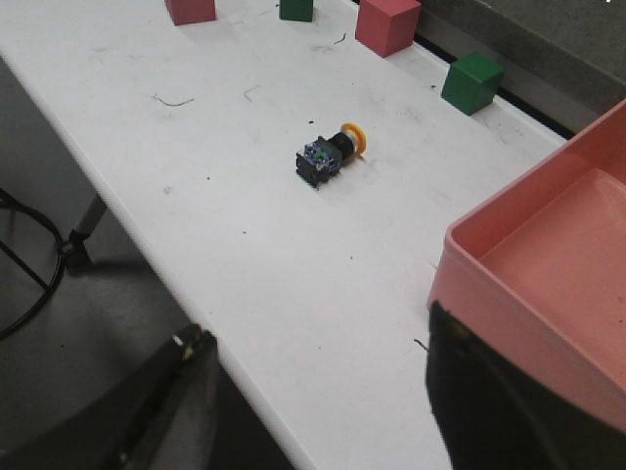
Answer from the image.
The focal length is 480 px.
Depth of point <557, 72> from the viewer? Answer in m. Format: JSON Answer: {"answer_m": 0.558}
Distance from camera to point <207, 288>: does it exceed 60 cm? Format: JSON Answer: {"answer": false}
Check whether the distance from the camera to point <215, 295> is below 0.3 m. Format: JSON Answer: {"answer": false}
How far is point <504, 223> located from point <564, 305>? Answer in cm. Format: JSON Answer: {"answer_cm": 9.1}
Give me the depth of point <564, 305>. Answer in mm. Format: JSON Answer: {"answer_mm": 443}
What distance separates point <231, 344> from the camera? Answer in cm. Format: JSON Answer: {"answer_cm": 40.3}
